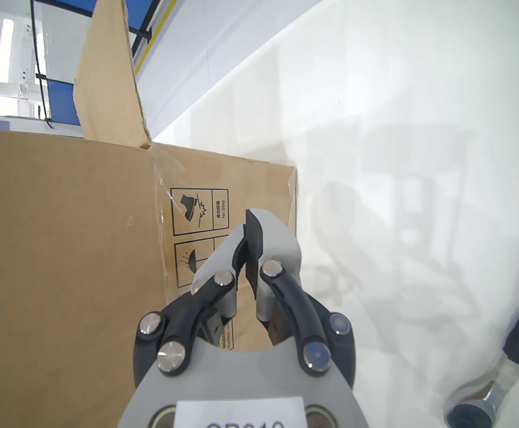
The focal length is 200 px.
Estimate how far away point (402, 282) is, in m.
0.173
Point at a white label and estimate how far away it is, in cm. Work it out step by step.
Position in the image: (271, 412)
Endpoints: (175, 412), (304, 412)
Span in pixels = 304 − 175 = 129 px
Actual span ≈ 3.6 cm
Depth = focal length × actual span / span in pixels = 200 × 3.6 / 129 = 5.6 cm
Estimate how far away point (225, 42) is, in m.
1.271
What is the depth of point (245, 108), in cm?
28.3
